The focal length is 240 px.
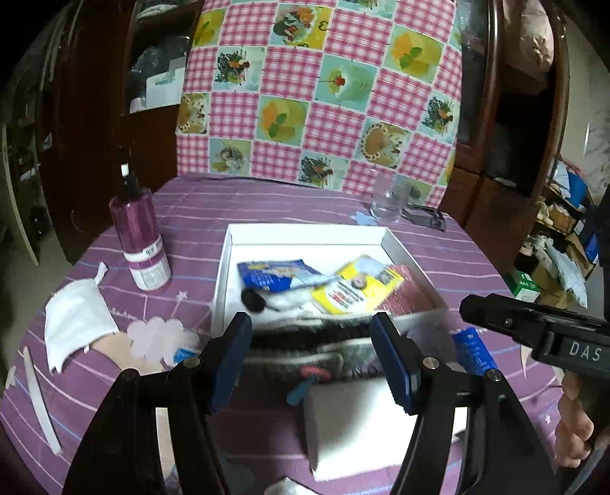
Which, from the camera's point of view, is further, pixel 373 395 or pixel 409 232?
pixel 409 232

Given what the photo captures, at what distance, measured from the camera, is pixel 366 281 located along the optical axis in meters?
0.274

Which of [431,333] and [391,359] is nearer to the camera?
[391,359]

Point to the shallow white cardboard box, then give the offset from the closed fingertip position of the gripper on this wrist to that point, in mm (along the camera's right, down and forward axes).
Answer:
[381, 237], offset (126, -68, 273)

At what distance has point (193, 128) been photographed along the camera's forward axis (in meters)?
0.491

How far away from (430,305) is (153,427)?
300 mm

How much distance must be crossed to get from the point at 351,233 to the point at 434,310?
0.636 ft

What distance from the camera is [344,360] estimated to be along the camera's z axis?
160mm

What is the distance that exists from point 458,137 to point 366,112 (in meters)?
0.297

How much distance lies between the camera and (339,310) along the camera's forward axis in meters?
0.246

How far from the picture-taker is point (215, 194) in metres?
0.522

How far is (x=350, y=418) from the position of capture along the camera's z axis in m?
0.125

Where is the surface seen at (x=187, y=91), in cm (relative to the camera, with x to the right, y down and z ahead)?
(-31.2, -41.6, 42.2)

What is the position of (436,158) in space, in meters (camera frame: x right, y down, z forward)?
(0.324, -0.251, 0.500)

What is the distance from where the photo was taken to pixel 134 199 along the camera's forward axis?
0.193 m

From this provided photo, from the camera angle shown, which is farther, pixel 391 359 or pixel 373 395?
pixel 373 395

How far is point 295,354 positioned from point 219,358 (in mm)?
88

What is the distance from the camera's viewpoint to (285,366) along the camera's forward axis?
152 millimetres
